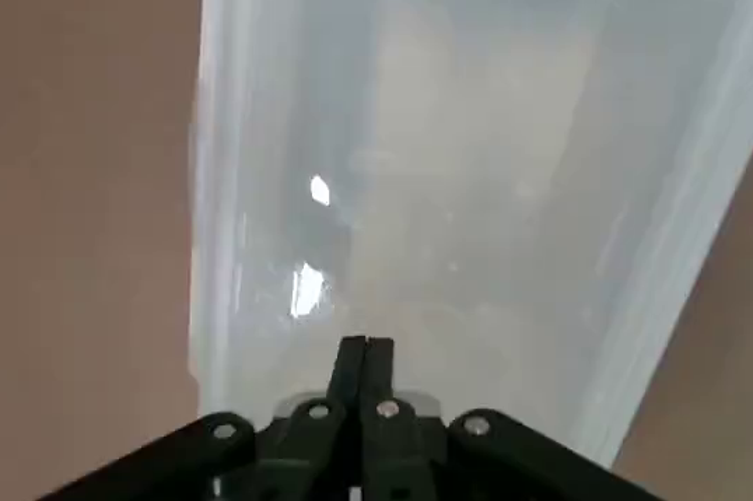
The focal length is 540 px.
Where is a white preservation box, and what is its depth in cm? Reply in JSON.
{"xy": [497, 59], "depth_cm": 26.0}
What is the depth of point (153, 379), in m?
0.347
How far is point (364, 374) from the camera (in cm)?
12.7
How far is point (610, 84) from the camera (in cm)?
26.5
